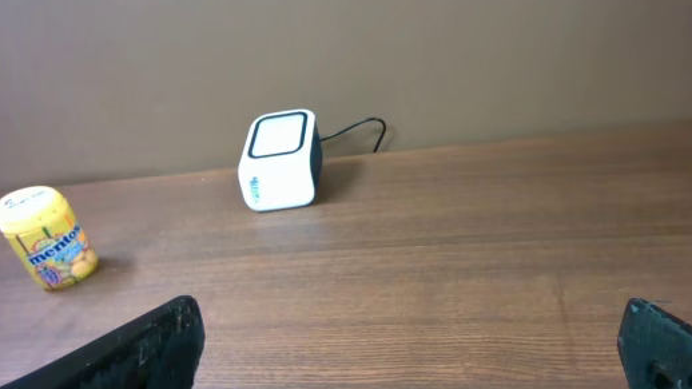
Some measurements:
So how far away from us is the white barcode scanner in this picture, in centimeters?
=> About 51.6 centimetres.
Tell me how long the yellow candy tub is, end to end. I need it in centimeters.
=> About 10.9 centimetres.
